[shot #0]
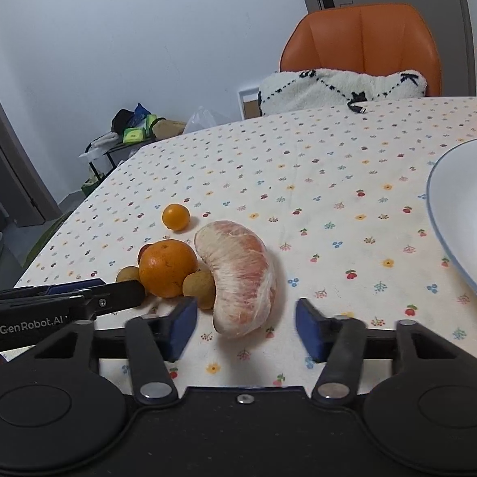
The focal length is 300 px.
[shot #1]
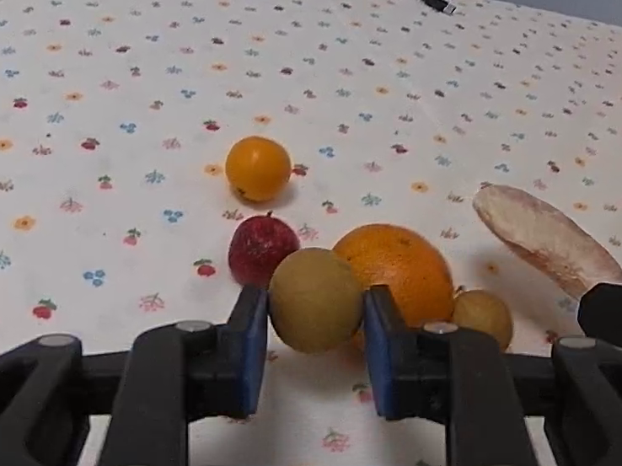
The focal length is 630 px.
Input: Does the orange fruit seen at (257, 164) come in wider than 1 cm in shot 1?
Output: yes
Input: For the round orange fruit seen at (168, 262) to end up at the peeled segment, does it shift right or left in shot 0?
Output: right
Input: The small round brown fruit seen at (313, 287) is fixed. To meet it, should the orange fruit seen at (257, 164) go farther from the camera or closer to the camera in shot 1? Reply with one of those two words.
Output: closer
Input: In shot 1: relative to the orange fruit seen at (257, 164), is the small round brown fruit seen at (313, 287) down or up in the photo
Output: down
